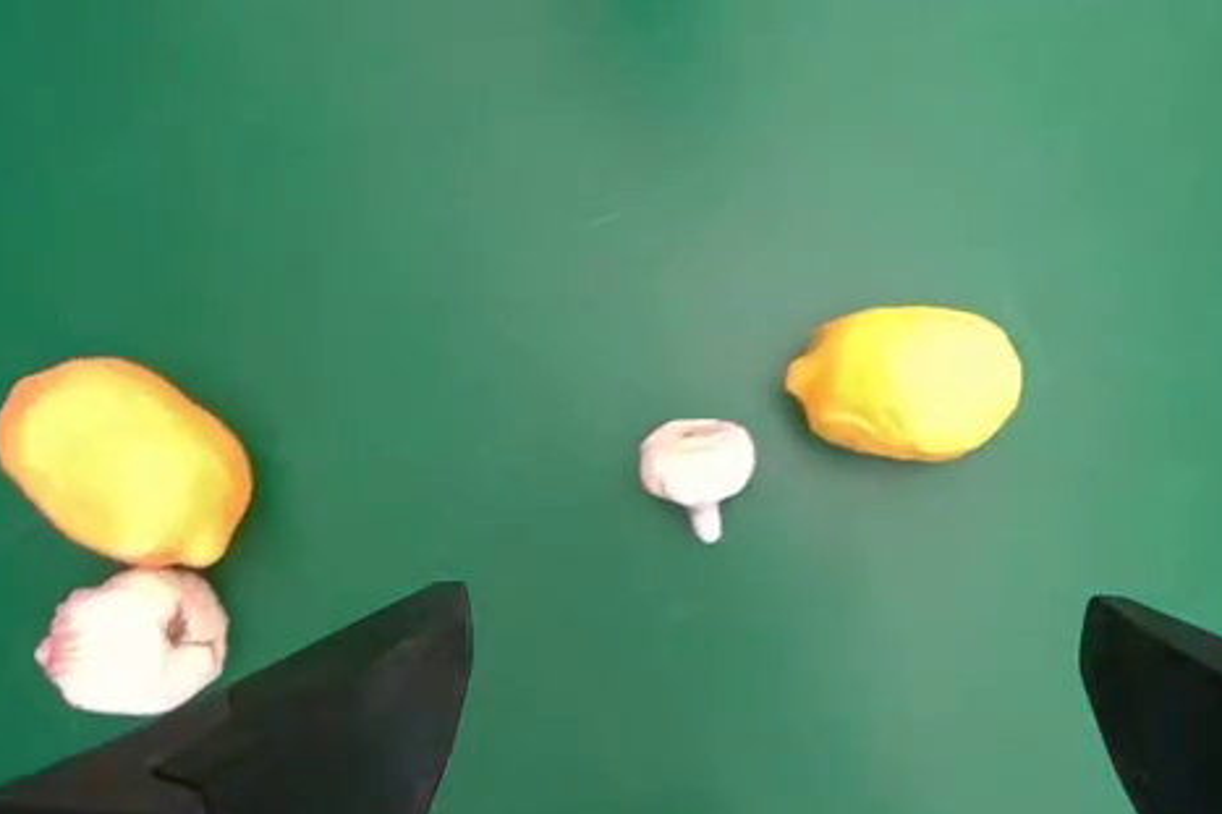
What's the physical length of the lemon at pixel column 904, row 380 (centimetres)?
7.0 cm
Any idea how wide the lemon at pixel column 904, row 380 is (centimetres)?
4.5 cm
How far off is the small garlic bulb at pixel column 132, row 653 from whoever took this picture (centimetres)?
24.7 cm
